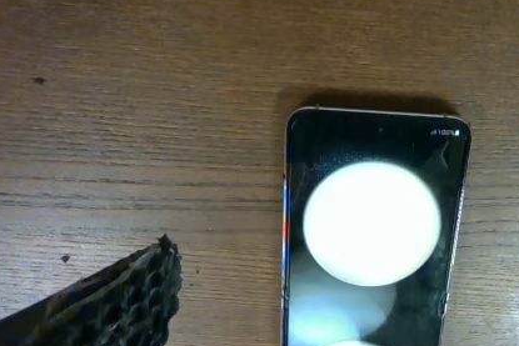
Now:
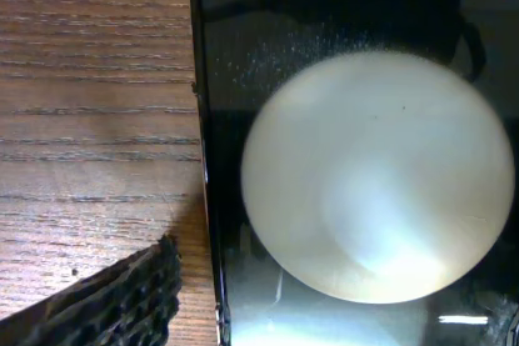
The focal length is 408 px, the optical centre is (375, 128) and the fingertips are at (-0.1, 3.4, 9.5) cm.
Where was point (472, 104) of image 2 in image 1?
[420, 186]
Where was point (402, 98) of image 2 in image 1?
[386, 183]
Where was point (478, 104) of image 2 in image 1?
[423, 186]
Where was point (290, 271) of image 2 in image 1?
[325, 269]
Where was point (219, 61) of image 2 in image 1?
[298, 164]
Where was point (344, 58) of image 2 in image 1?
[359, 164]
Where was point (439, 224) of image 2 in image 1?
[402, 245]
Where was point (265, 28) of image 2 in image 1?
[322, 150]
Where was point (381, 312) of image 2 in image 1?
[371, 291]
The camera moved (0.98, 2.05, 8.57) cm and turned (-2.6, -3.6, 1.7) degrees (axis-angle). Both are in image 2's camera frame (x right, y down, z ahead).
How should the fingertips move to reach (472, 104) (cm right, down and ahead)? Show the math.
Same point in image 1: (420, 186)
Lens distortion: small
Corrected for the turn = (420, 186) rotated by (2.6, 3.6, -1.7) degrees = (447, 166)
Disparity in y = 166 - 104 = 62 px
Pixels from centre = 166 - 128 = 38 px
Depth = (focal length * move down - pixels from centre * move ahead) / disparity = (408 * 2.05 - 38 * 8.57) / 62 = (836.4 - 325.66) / 62 = 510.74 / 62 = 8.2 cm
Right of the camera = (x - centre x) * depth / focal length = (472 - 375) * 8.2 / 408 = 1.9 cm
Down from the camera = (y - centre y) * depth / focal length = (104 - 128) * 8.2 / 408 = -0.5 cm
Offset = (right, down, depth) - fingertips = (1.9, -0.5, 8.2) - (-0.1, 3.4, 9.5) = (2.0, -3.9, -1.3) cm
Would closing now pinch that exact spot? no
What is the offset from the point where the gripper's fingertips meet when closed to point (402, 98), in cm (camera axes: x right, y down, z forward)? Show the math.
Same point in image 1: (386, 183)
Lens distortion: small
Corrected for the turn = (386, 183) rotated by (2.6, 3.6, -1.7) degrees = (413, 164)
Disparity in y = 164 - 98 = 66 px
Pixels from centre = 164 - 128 = 36 px
Depth = (focal length * move down - pixels from centre * move ahead) / disparity = (408 * 2.05 - 36 * 8.57) / 66 = (836.4 - 308.52) / 66 = 527.88 / 66 = 8.0 cm
Right of the camera = (x - centre x) * depth / focal length = (402 - 375) * 8.0 / 408 = 0.5 cm
Down from the camera = (y - centre y) * depth / focal length = (98 - 128) * 8.0 / 408 = -0.6 cm
Offset = (right, down, depth) - fingertips = (0.5, -0.6, 8.0) - (-0.1, 3.4, 9.5) = (0.6, -4.0, -1.5) cm
Would closing now pinch that exact spot? no
